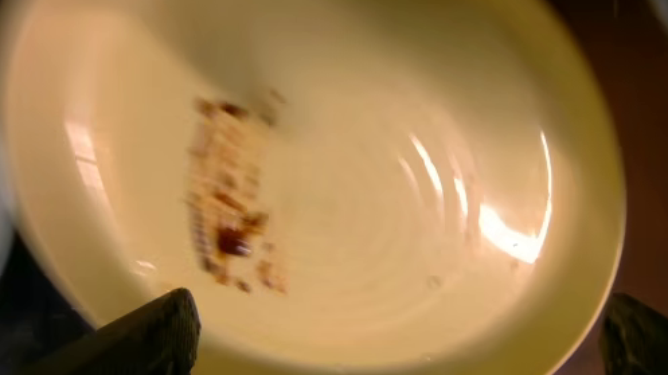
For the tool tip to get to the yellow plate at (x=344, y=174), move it 1.6 cm left, 1.2 cm up and 5.6 cm forward.
